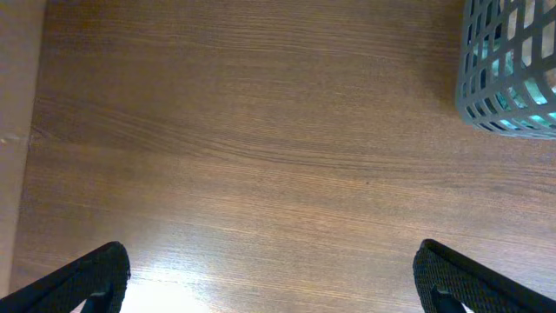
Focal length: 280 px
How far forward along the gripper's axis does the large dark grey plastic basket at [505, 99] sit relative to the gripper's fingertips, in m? 0.182 meters.
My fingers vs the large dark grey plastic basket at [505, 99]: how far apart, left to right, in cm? Right by 20.6 centimeters.
